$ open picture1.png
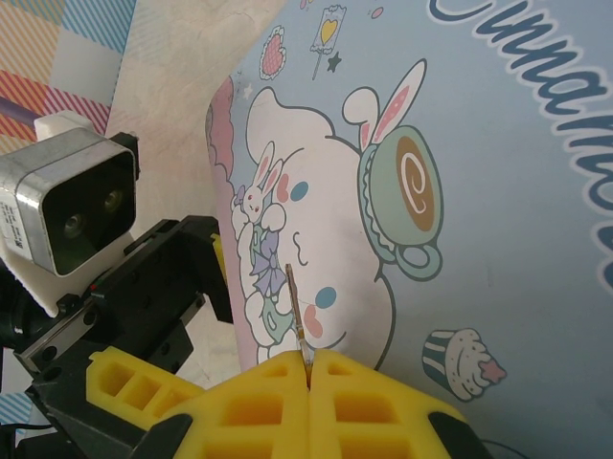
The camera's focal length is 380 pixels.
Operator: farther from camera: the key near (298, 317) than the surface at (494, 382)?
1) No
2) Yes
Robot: 2
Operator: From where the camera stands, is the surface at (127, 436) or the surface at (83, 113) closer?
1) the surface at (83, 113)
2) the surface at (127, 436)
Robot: 2
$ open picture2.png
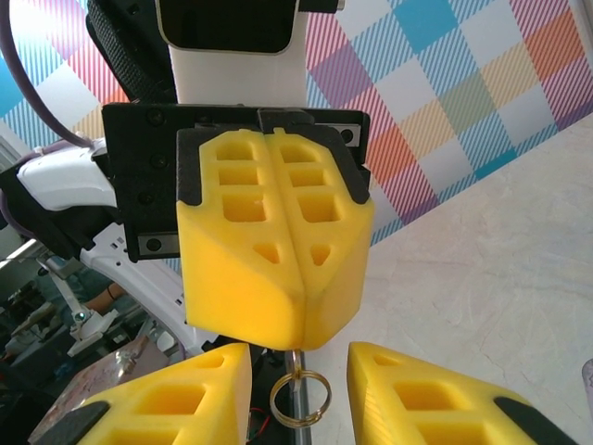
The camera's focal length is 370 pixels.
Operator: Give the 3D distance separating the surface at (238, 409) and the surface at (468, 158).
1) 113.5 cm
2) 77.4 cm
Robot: 2
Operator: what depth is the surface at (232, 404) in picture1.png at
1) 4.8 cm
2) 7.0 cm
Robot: 2
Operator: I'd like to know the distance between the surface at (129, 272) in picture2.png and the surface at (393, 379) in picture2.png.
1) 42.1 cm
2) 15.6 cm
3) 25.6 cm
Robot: 1
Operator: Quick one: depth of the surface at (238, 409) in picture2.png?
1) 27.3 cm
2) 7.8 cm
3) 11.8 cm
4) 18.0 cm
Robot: 2
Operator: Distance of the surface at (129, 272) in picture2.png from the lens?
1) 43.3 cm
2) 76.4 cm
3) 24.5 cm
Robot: 1
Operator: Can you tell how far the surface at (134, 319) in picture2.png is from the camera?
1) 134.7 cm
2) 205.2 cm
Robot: 1
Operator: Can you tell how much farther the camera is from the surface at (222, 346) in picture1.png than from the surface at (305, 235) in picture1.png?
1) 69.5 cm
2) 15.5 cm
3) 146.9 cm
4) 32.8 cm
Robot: 2
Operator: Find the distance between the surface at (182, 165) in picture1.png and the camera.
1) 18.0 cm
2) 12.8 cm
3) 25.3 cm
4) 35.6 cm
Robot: 4
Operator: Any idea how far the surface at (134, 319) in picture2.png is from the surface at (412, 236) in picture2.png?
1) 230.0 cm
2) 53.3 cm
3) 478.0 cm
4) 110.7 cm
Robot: 4
